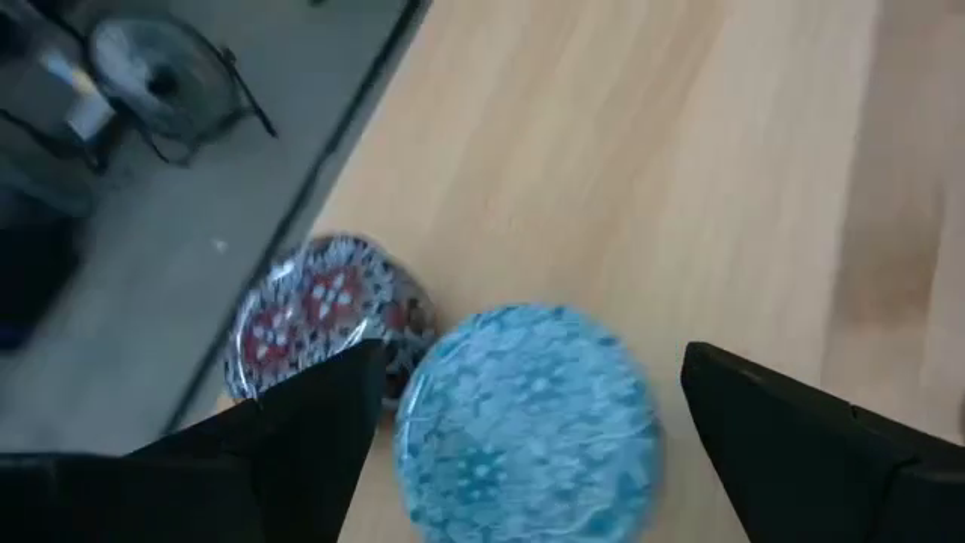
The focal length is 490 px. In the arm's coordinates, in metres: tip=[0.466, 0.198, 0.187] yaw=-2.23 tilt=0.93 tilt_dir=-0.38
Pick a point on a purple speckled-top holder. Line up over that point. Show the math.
Purple speckled-top holder: pixel (324, 308)
Spot straight below the gripper: (574, 413)
Offset right in the image ≈ -0.066 m
Offset up in the image ≈ 0.028 m
Image right, in the arm's axes = (cos(yaw), sin(yaw)) = (cos(-2.23), sin(-2.23)) = (-0.612, -0.790)
Image up, in the arm's axes = (-sin(yaw), cos(yaw)) = (0.790, -0.612)
Move = offset right × image right + offset up × image up = -0.066 × (-0.612, -0.790) + 0.028 × (0.790, -0.612) = (0.063, 0.035) m
New position = tip + move = (0.466, 0.198) + (0.063, 0.035) = (0.529, 0.233) m
Distance to move = √(0.063² + 0.035²) = 0.072 m
Lined up already (within 0.02 m)? 0.072 ≥ 0.02, so no
